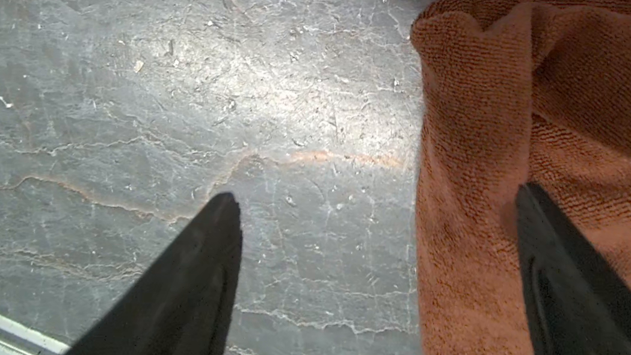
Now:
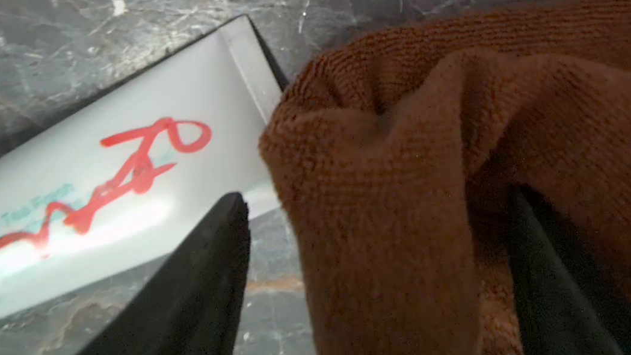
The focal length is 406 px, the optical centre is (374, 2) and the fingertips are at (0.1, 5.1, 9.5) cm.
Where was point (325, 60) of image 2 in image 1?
[443, 0]
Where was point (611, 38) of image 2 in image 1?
[622, 7]
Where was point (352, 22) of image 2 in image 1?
out of view
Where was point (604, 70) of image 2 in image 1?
[615, 14]
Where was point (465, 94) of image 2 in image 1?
[533, 20]
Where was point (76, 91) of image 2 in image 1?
[281, 4]
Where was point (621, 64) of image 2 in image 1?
[626, 13]
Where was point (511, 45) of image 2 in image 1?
[560, 3]
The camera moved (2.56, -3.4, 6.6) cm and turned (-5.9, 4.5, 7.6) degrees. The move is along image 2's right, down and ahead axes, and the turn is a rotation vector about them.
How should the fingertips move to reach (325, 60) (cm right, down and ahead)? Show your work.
Match in image 1: (443, 0)
Lens distortion: small
Corrected for the turn = (443, 0) rotated by (5.9, -4.5, -7.6) degrees = (407, -49)
Parallax in y = -49 - 60 = -109 px
Pixels from centre = -49 - 2 = -51 px
Depth = (focal length × move down - pixels from centre × move ahead) / parallax = (406 × (-3.4) - (-51) × 6.6) / (-109) = (-1380.4 - (-336.6)) / (-109) = -1043.8 / (-109) = 9.6 cm
Right of the camera = (x - centre x) × depth / focal length = (325 - 374) × 9.6 / 406 = -1.2 cm
Down from the camera = (y - centre y) × depth / focal length = (60 - 2) × 9.6 / 406 = 1.4 cm
Offset = (right, down, depth) - fingertips = (-1.2, 1.4, 9.6) - (0.1, 5.1, 9.5) = (-1.3, -3.7, 0.1) cm
Between the fingers? no
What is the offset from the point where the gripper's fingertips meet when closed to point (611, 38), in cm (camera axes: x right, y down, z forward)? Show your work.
Match in image 1: (622, 7)
Lens distortion: small
Corrected for the turn = (622, 7) rotated by (5.9, -4.5, -7.6) degrees = (578, -64)
Parallax in y = -64 - 38 = -102 px
Pixels from centre = -64 - 2 = -66 px
Depth = (focal length × move down - pixels from centre × move ahead) / parallax = (406 × (-3.4) - (-66) × 6.6) / (-102) = (-1380.4 - (-435.6)) / (-102) = -944.8 / (-102) = 9.3 cm
Right of the camera = (x - centre x) × depth / focal length = (611 - 374) × 9.3 / 406 = 5.4 cm
Down from the camera = (y - centre y) × depth / focal length = (38 - 2) × 9.3 / 406 = 0.8 cm
Offset = (right, down, depth) - fingertips = (5.4, 0.8, 9.3) - (0.1, 5.1, 9.5) = (5.3, -4.3, -0.2) cm
Between the fingers? no
